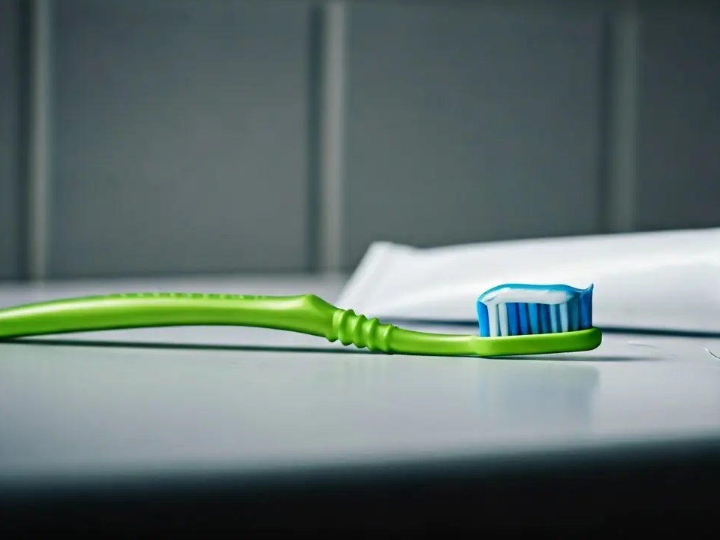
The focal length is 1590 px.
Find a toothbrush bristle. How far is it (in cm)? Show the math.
Pixel: (534, 309)
Endpoints: (477, 312), (591, 306)
Size in pixels = sqrt((591 - 477)**2 + (312 - 306)**2) = 114 px
Actual size ~ 3.3 cm
Depth = focal length * actual size / size in pixels = 1590 * 3.3 / 114 = 46.0 cm
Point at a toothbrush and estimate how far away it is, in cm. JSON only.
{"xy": [315, 317], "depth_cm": 46.4}
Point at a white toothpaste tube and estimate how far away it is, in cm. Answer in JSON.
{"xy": [606, 265], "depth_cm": 51.4}
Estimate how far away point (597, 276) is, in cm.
51.2
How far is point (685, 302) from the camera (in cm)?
50.2
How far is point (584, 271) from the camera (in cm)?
51.4
